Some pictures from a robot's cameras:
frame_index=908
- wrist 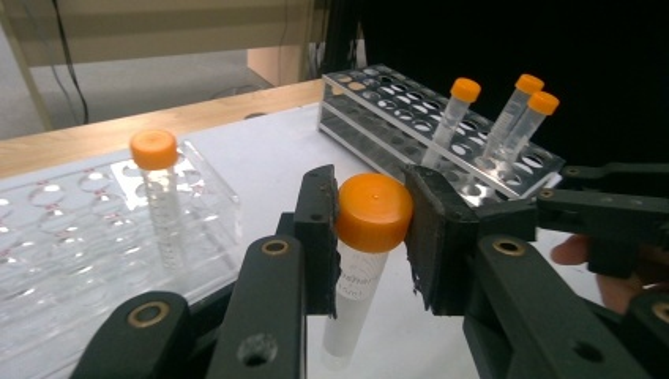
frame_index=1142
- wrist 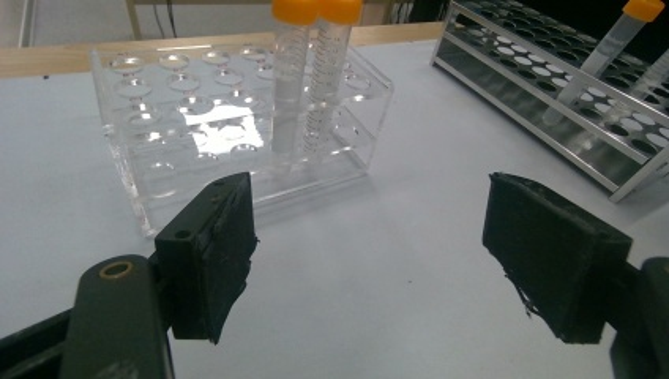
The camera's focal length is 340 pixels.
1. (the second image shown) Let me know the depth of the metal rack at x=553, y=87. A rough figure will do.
32 cm
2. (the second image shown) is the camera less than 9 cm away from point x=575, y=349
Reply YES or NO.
NO
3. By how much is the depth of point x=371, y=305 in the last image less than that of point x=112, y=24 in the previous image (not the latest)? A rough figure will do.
102 cm
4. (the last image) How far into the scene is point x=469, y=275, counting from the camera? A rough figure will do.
21 cm
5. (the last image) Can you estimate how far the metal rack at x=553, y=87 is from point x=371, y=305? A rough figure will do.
27 cm
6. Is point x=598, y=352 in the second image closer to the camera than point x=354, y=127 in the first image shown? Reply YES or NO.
YES
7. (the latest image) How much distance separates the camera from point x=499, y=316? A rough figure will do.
19 cm
